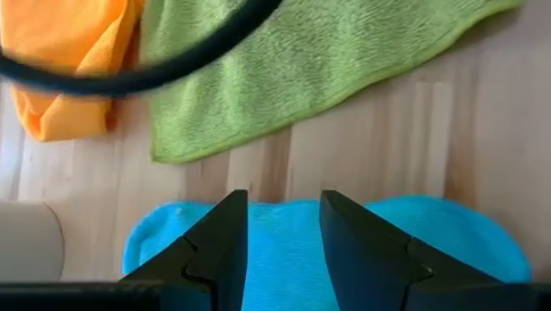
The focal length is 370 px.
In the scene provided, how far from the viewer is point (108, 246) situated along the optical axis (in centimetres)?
30.5

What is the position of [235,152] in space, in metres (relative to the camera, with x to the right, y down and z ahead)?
(-0.028, -0.002, 0.249)

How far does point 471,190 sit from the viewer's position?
18.4 centimetres

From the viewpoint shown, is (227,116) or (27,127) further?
(27,127)

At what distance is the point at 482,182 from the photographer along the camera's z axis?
18.2 cm

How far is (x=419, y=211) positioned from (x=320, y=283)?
0.182 feet

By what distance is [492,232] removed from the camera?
0.169 meters

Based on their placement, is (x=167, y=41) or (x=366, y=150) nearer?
(x=366, y=150)

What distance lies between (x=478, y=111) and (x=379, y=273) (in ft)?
0.475

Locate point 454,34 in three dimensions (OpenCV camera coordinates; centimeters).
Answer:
(8.9, -6.0, 18.6)

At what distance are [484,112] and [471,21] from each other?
4.5cm

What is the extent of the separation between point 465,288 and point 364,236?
30 millimetres

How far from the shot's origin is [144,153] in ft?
0.949

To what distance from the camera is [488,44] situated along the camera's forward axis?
181 millimetres

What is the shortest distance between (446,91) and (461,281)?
0.495 feet

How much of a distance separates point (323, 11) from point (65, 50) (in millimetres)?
210

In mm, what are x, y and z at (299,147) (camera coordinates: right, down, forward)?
(15, -5, 227)

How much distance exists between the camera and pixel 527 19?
17.5 cm

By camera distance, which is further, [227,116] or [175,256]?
[227,116]

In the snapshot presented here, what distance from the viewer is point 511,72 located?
0.177 m

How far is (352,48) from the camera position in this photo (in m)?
0.213

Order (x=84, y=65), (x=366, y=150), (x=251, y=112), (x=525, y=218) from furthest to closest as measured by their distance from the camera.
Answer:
1. (x=84, y=65)
2. (x=251, y=112)
3. (x=366, y=150)
4. (x=525, y=218)

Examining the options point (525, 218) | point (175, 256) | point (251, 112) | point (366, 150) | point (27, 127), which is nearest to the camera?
point (175, 256)
